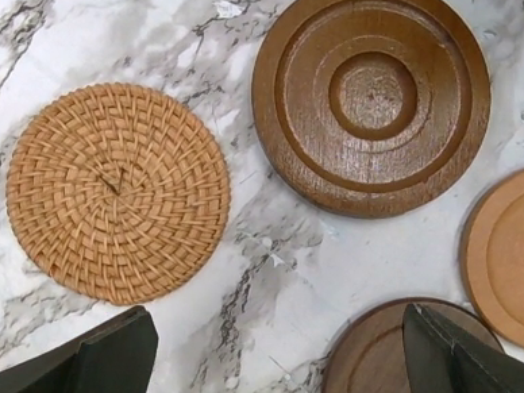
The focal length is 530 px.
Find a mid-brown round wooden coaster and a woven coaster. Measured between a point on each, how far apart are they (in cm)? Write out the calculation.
Mid-brown round wooden coaster: pixel (372, 85), depth ≈ 24.4 cm
Woven coaster: pixel (119, 180), depth ≈ 23.6 cm
Difference in the image plane ≈ 12.2 cm
Depth difference = 24.4 − 23.6 = 0.8 cm
Straight-line distance = √(difference in the image plane² + depth difference²) = √(12.2² + 0.8²) = 12.2 cm
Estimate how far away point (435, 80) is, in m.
0.242
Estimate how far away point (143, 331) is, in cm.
13.9
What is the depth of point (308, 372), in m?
0.246
